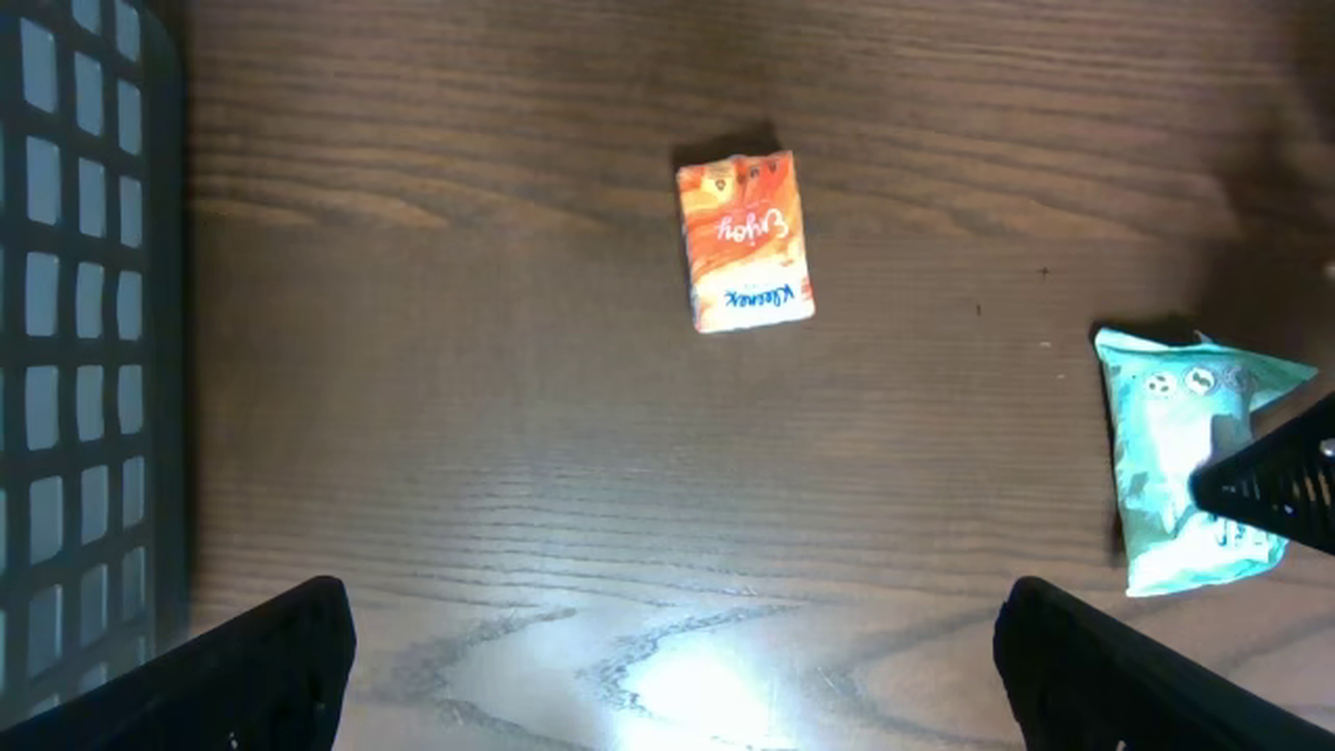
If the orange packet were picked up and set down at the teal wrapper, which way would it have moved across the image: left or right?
right
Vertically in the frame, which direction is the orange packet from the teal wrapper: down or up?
up
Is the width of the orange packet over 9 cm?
no
